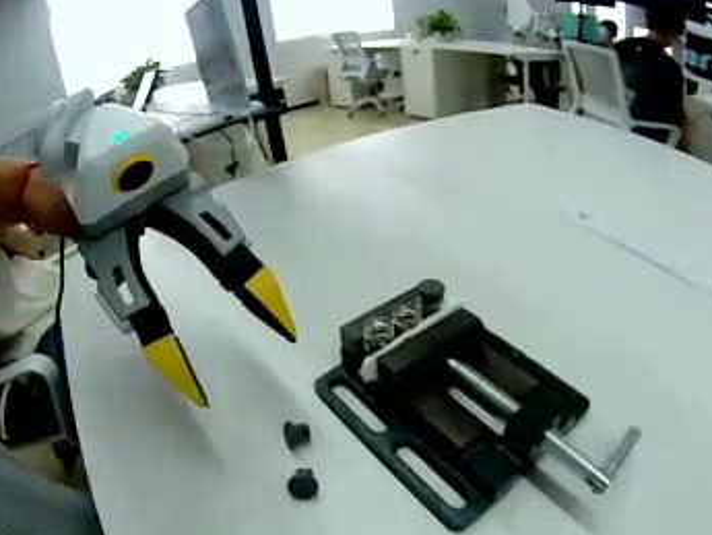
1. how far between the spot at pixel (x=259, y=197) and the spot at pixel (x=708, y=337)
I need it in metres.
~0.610 m
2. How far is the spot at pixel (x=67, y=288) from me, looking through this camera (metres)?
~0.514 m
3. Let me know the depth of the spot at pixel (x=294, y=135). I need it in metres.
~4.020 m
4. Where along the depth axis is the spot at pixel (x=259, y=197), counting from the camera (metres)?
~0.656 m
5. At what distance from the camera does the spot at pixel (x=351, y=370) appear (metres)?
~0.304 m
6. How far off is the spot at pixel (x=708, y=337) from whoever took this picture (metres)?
~0.310 m
